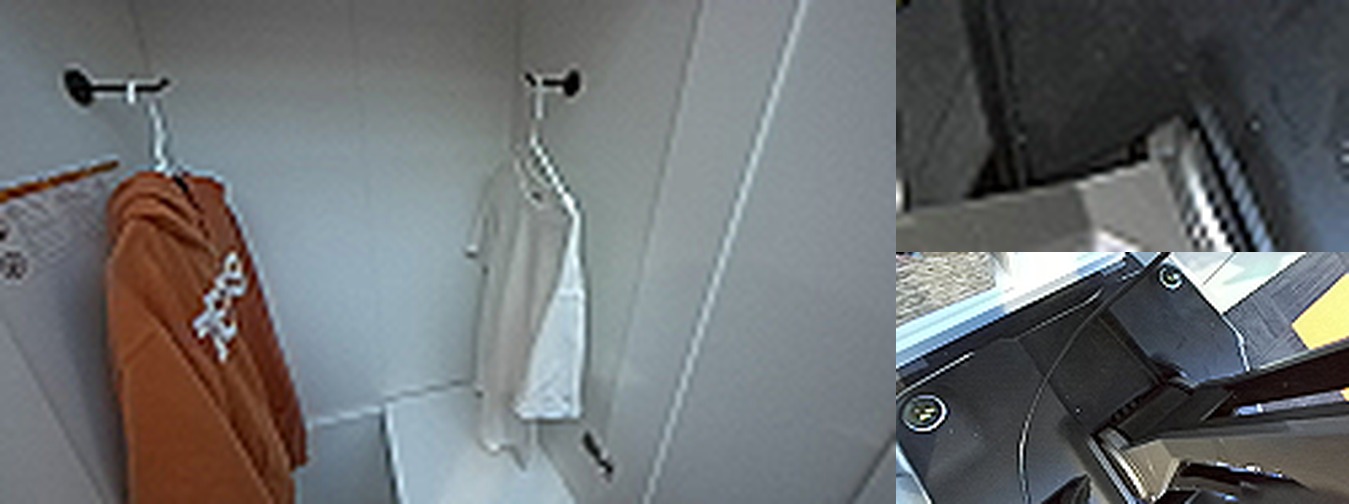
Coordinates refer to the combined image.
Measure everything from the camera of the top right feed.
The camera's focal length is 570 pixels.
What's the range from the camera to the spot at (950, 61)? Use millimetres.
539 mm

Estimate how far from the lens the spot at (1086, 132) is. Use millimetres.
493 mm

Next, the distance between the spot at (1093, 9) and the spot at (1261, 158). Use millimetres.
217 mm

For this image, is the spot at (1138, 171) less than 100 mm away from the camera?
nope

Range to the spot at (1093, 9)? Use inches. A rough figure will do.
20 in

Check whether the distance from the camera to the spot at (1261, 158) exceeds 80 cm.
nope

